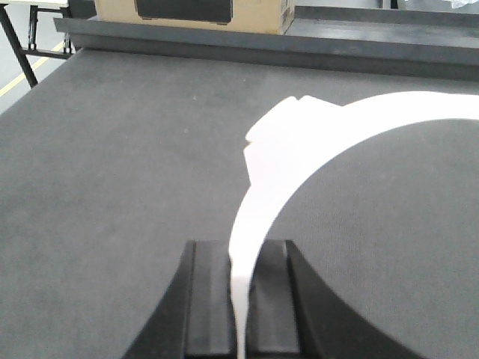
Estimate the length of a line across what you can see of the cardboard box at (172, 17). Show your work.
Real span ≈ 50.9 cm
Edges: (99, 17), (293, 17)
Span in the image = 293 - 99 = 194 px
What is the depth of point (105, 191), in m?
0.620
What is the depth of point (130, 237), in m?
0.544
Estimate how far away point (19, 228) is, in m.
0.566
